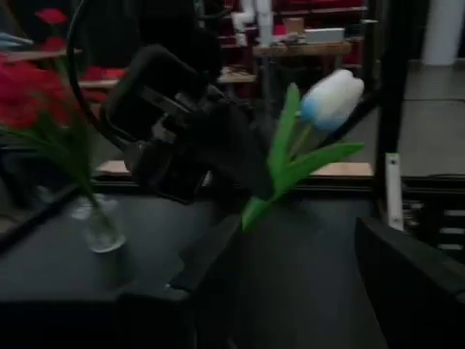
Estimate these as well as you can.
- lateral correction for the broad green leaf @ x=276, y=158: 8 mm to the left.
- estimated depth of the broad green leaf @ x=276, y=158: 249 mm.
